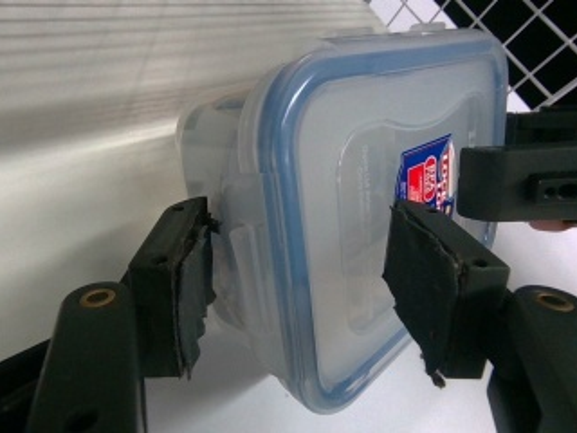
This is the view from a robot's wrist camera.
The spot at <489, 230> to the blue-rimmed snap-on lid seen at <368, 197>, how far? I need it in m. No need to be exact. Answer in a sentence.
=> Measured point to point, the spot at <489, 230> and the blue-rimmed snap-on lid seen at <368, 197> are 0.10 metres apart.
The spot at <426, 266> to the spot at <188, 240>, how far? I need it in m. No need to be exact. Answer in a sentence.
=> Measured point to point, the spot at <426, 266> and the spot at <188, 240> are 0.05 metres apart.
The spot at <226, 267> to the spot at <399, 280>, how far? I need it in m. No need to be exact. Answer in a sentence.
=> Measured point to point, the spot at <226, 267> and the spot at <399, 280> are 0.04 metres apart.
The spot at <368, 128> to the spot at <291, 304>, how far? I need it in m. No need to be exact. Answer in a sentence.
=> Measured point to point, the spot at <368, 128> and the spot at <291, 304> are 0.05 metres apart.
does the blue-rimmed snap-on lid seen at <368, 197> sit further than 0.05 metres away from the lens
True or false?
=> True
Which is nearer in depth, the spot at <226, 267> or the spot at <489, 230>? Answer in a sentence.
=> Checking the spot at <226, 267> against the spot at <489, 230>, the one with less depth is the spot at <226, 267>.
